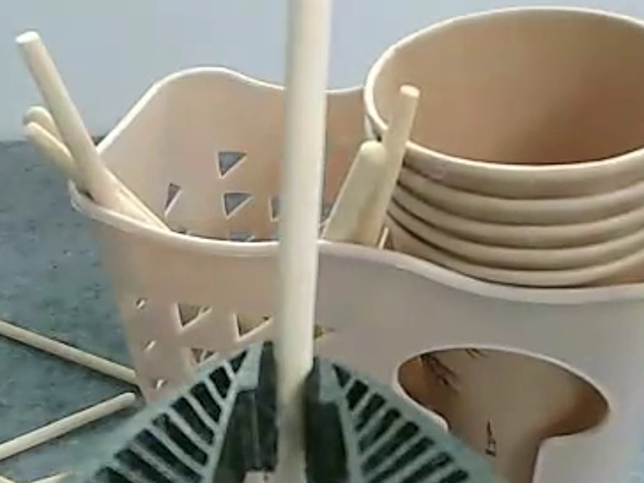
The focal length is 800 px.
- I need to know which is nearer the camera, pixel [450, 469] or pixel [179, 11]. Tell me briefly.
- Pixel [450, 469].
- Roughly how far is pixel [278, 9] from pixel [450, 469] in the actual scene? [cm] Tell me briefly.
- I'd say 44 cm.
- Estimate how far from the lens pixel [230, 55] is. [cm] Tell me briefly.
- Maybe 52 cm.
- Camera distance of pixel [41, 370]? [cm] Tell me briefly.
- I'd say 36 cm.
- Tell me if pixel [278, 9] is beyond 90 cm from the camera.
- no
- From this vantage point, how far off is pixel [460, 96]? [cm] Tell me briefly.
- Pixel [460, 96] sits about 22 cm away.
